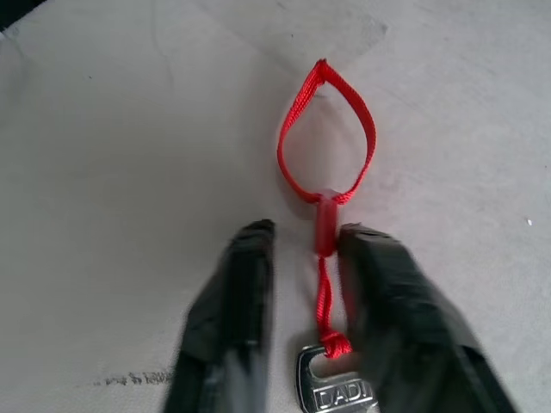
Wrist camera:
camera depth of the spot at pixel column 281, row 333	4 inches.
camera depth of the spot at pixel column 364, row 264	3 inches.
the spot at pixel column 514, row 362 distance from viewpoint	4 inches.
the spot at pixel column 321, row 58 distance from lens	5 inches.
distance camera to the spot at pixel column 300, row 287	4 inches.
